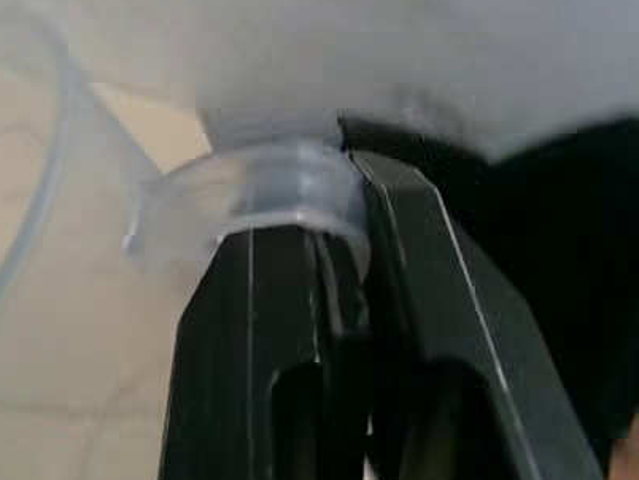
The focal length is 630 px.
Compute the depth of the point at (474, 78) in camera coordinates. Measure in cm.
That's 83.5 centimeters.
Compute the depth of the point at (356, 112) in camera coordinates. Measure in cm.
That's 79.6 centimeters.
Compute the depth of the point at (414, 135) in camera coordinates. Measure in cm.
That's 84.9 centimeters.
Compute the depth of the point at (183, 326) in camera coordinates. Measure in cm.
That's 6.8 centimeters.
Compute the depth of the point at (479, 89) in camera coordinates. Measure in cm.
That's 84.7 centimeters.
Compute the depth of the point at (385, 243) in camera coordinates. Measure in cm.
That's 7.0 centimeters.
